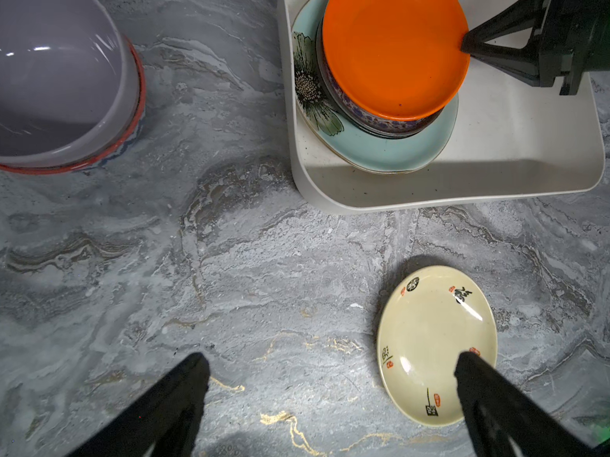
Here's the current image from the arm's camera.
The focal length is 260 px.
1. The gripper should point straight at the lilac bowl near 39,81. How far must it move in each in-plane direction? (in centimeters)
left 21.5 cm, then up 8.6 cm
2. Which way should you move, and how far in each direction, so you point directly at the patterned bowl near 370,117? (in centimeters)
right 3.9 cm, then up 5.6 cm
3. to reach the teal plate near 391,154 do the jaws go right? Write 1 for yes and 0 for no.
1
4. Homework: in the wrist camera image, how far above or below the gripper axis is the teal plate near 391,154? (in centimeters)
up 2.0 cm
